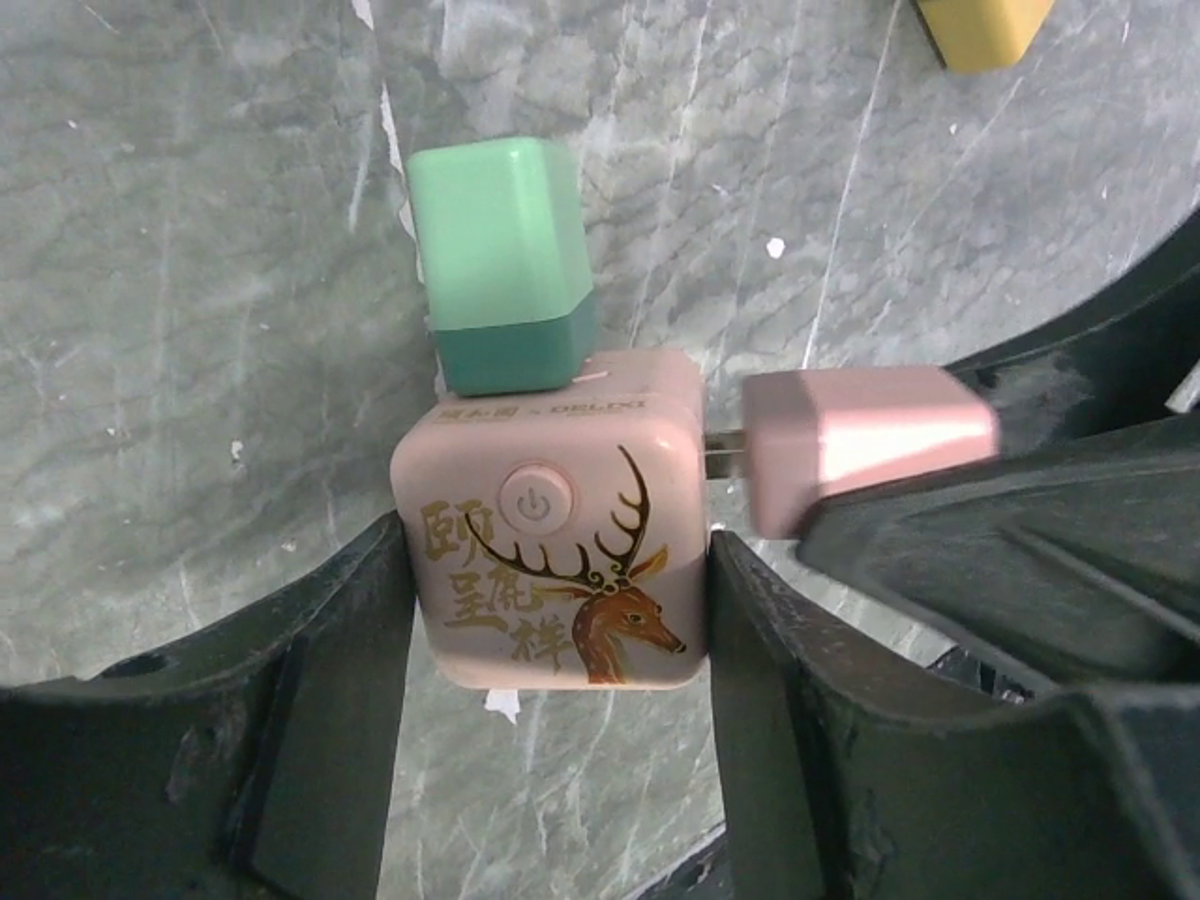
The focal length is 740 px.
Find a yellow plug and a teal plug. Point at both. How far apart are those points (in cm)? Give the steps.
Yellow plug: pixel (981, 36), depth ≈ 23.2 cm
Teal plug: pixel (497, 210), depth ≈ 13.1 cm
Gap in the image plane ≈ 16.7 cm
Depth gap = 23.2 − 13.1 = 10.1 cm
Distance = √(gap in the image plane² + depth gap²) = √(16.7² + 10.1²) = 19.5 cm
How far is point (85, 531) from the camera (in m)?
0.144
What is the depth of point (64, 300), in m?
0.133
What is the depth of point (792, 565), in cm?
28.0
